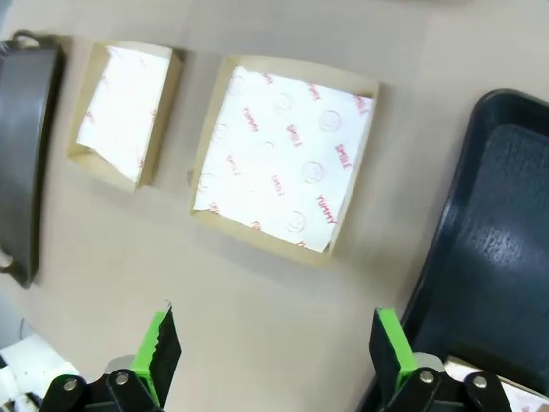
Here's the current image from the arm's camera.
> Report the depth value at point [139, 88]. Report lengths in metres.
About 0.347 m
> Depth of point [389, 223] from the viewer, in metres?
About 0.267 m
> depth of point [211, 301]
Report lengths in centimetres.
About 33.9 cm
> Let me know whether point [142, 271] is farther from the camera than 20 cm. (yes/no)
Yes
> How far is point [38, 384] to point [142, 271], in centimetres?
About 54.9 cm
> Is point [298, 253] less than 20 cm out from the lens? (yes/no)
No
